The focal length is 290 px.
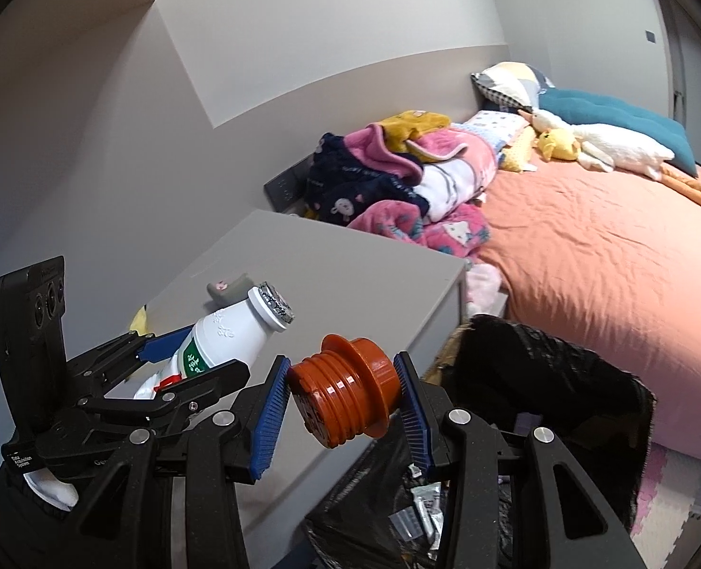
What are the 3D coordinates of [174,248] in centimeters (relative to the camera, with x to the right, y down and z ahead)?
(-36.9, -7.8, 53.0)

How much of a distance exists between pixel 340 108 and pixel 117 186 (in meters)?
0.61

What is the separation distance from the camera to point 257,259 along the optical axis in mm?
483

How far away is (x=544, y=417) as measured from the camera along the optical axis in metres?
0.36

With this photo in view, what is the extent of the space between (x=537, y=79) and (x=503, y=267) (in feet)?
5.02

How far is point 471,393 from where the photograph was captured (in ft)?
1.46

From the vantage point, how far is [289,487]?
0.21 metres

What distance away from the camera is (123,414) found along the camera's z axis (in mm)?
96

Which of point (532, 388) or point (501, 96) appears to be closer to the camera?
point (532, 388)

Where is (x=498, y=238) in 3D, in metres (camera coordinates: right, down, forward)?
(0.411, -0.130, 0.730)

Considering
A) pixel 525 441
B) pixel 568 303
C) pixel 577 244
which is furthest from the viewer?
pixel 577 244

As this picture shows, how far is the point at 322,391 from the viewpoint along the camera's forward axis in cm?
9.5

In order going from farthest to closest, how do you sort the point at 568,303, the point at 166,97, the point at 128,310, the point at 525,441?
the point at 568,303, the point at 128,310, the point at 166,97, the point at 525,441

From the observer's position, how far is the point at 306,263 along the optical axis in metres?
0.43

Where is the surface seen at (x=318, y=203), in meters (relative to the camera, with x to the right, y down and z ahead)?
(-0.073, -0.186, 0.653)

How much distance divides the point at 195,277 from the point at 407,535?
603mm

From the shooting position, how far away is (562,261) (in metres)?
0.62

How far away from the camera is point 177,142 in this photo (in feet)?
1.50

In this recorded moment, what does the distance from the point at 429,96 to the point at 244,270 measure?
3.452 ft

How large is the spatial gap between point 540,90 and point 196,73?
178.5 centimetres

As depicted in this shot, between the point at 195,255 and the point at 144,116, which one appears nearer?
the point at 144,116

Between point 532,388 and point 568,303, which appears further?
point 568,303

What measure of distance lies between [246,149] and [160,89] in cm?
24.9
